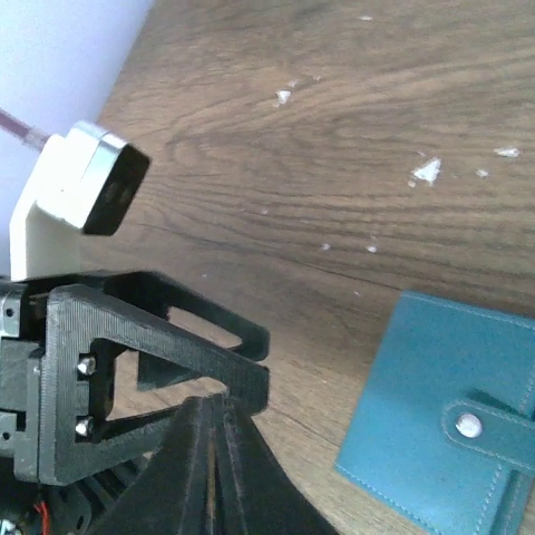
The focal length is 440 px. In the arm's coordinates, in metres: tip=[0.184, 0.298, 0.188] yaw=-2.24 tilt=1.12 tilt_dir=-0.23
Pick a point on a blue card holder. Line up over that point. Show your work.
Blue card holder: pixel (450, 439)
Spot straight below the gripper: (433, 471)
Gap right in the image ≈ 0.011 m
Gap up in the image ≈ 0.012 m
Image right, in the arm's axes = (cos(yaw), sin(yaw)) = (cos(-2.24), sin(-2.24)) = (-0.620, -0.784)
Image up, in the arm's axes = (-sin(yaw), cos(yaw)) = (0.784, -0.620)
Move = gap right × image right + gap up × image up = 0.011 × (-0.620, -0.784) + 0.012 × (0.784, -0.620) = (0.003, -0.016) m
Target = tip + move = (0.184, 0.298) + (0.003, -0.016) = (0.187, 0.282) m
Distance to move = √(0.003² + (-0.016)²) = 0.016 m
Lined up before the move (within 0.02 m)? 0.016 < 0.02, so yes
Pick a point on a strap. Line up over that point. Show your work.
Strap: pixel (503, 435)
Spot straight below the gripper: (433, 471)
Gap right in the image ≈ 0.031 m
Gap up in the image ≈ 0.012 m
Image right, in the arm's axes = (cos(yaw), sin(yaw)) = (cos(-2.24), sin(-2.24)) = (-0.620, -0.784)
Image up, in the arm's axes = (-sin(yaw), cos(yaw)) = (0.784, -0.620)
Move = gap right × image right + gap up × image up = 0.031 × (-0.620, -0.784) + 0.012 × (0.784, -0.620) = (-0.010, -0.032) m
Target = tip + move = (0.184, 0.298) + (-0.010, -0.032) = (0.174, 0.266) m
Distance to move = √((-0.010)² + (-0.032)²) = 0.034 m
Lined up before the move (within 0.02 m)? 0.034 ≥ 0.02, so no
